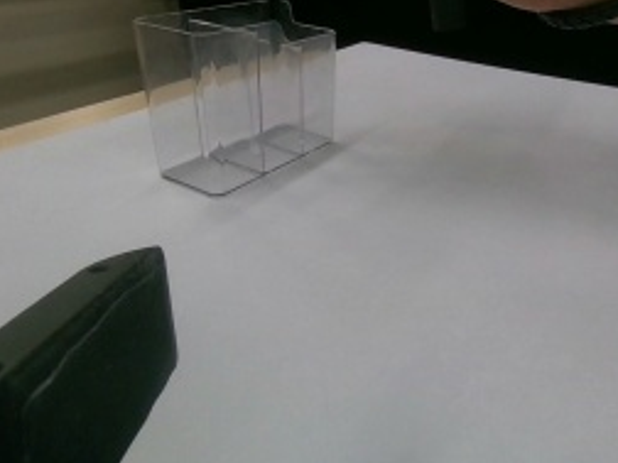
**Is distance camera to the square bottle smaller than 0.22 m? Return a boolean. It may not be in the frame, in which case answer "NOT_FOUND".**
NOT_FOUND

**Depth order question: does point (501,302) come after point (253,214) going away from the camera? Return a boolean.**
false

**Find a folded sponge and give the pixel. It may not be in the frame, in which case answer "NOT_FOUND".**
NOT_FOUND

**Tell me the distance between point (138,28) and point (329,214). (in metres)**
That's roughly 0.154 m.

